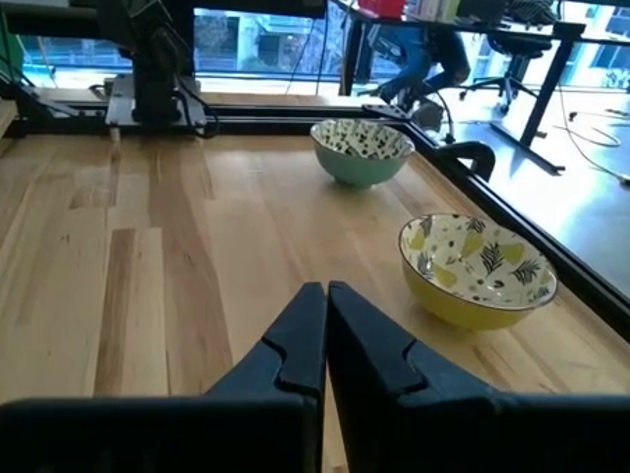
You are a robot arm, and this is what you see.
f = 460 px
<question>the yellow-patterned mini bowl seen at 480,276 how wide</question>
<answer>Around 11.9 centimetres across.</answer>
